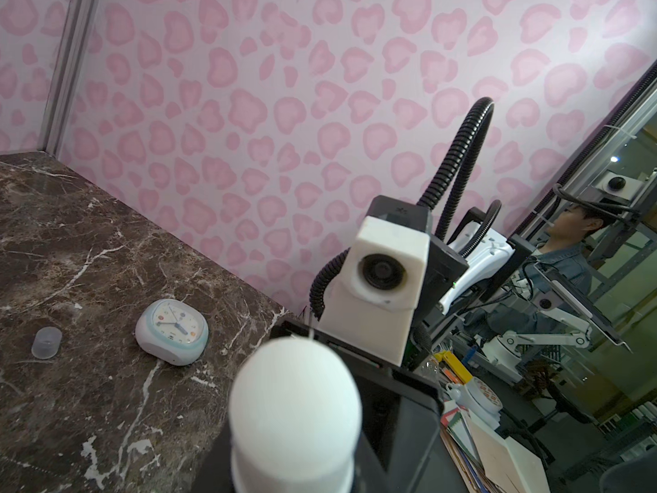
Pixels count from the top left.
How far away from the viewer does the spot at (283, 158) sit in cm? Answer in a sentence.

The camera is 68.0 cm from the spot at (283, 158).

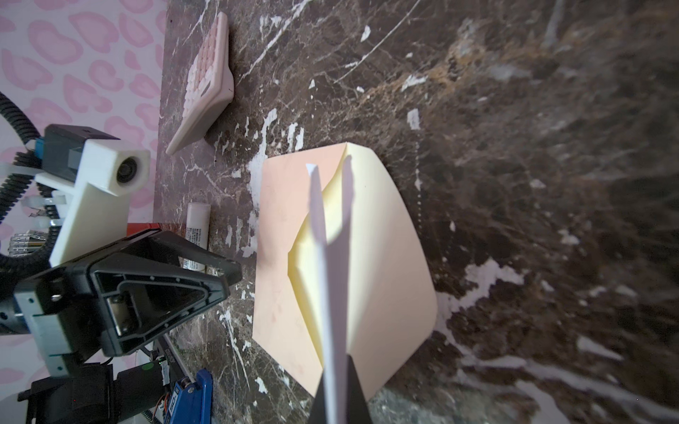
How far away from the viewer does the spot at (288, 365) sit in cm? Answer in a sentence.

The camera is 18.8 cm from the spot at (288, 365).

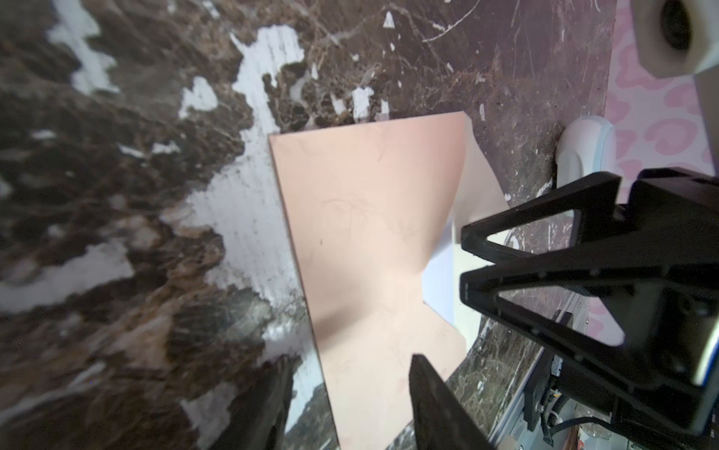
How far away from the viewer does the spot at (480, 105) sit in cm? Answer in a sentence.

The camera is 16.7 cm from the spot at (480, 105).

